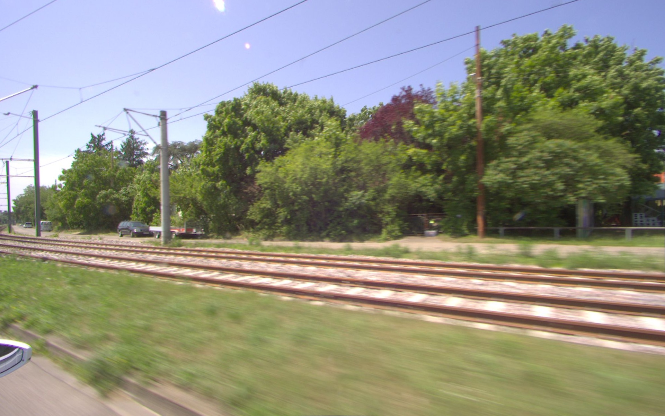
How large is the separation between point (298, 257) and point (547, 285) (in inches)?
307

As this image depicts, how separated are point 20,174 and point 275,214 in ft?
97.3

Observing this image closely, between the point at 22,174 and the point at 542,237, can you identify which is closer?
the point at 542,237

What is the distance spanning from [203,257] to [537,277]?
427 inches

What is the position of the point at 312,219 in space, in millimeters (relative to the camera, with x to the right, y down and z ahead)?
(-1333, 355, 21810)

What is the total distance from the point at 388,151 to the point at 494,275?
12.7 meters

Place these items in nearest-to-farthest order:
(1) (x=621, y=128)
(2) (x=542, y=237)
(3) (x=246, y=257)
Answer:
(3) (x=246, y=257)
(2) (x=542, y=237)
(1) (x=621, y=128)

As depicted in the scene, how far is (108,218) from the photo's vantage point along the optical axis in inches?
1674

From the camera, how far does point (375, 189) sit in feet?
67.4

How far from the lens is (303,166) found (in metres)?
19.1

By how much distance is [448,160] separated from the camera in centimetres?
2010

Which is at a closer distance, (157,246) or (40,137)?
(157,246)

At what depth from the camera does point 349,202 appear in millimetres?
19696

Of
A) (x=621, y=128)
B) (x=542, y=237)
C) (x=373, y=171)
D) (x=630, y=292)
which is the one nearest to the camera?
(x=630, y=292)

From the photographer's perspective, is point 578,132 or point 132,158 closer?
point 578,132

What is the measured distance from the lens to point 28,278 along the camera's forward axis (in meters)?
7.00

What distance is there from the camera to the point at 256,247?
15109mm

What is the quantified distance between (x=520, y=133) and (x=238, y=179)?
762 inches

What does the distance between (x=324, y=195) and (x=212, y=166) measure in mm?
12420

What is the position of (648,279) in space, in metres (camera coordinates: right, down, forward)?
(6.77, 1.34, 7.30)

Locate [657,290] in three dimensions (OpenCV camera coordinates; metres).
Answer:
(5.84, 1.31, 6.12)

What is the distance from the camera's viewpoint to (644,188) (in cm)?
2405

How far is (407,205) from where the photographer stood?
2271 centimetres
